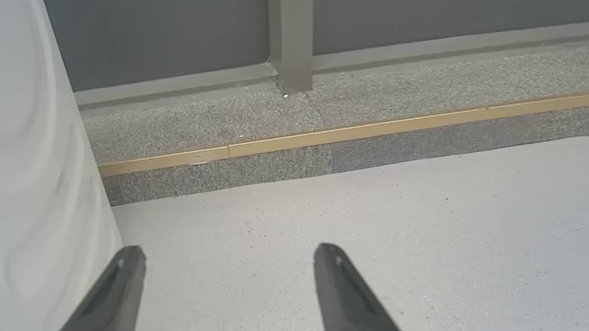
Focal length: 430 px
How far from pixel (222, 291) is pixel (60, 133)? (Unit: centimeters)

That's roughly 39.4 centimeters.

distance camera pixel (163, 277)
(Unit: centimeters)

Approximately 79.1 centimeters.

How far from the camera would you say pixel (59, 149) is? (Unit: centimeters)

The camera is 56.6 centimeters from pixel (59, 149).

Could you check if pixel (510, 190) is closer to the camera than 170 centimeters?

Yes

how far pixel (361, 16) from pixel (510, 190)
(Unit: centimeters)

Just about 64.2 centimeters.

